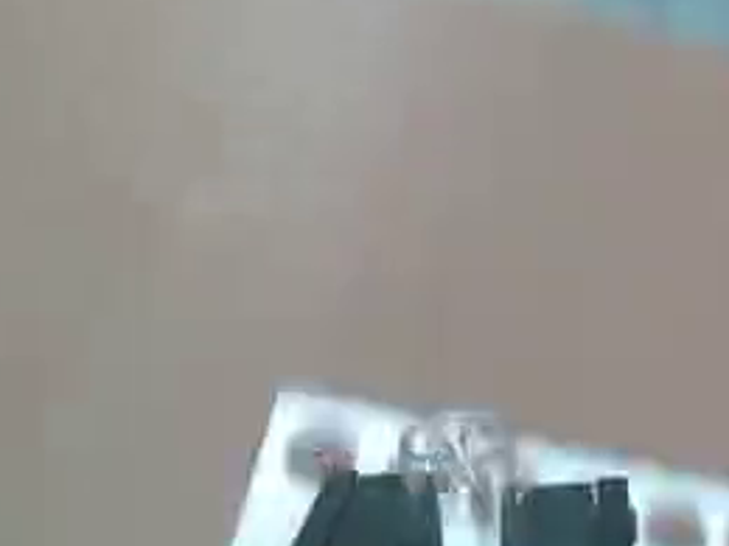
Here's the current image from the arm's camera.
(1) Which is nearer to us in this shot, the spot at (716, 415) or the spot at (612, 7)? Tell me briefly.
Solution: The spot at (716, 415), I think.
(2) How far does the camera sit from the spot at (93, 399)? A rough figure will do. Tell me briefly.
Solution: Roughly 460mm from the viewpoint.
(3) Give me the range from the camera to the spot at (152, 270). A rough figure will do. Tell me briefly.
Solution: It's 494mm away.
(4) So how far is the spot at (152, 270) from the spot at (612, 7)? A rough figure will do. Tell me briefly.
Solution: Estimated: 1440mm.
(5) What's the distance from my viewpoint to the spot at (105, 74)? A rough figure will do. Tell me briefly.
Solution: The spot at (105, 74) sits about 548mm away.
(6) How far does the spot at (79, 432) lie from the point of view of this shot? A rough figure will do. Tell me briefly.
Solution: Maybe 453mm.
